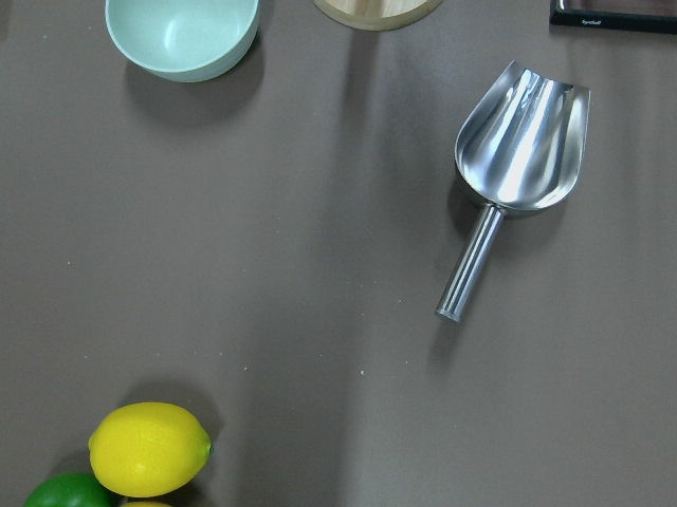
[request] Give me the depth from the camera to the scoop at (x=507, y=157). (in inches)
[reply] about 15.8 in
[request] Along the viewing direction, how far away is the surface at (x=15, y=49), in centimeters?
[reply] about 48.8 cm
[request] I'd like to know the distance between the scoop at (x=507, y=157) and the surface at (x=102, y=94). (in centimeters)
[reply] about 38.0 cm
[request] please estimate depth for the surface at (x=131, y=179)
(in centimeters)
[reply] about 45.2 cm
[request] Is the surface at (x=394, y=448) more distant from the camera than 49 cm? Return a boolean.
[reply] false
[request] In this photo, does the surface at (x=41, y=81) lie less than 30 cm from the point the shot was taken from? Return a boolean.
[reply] false
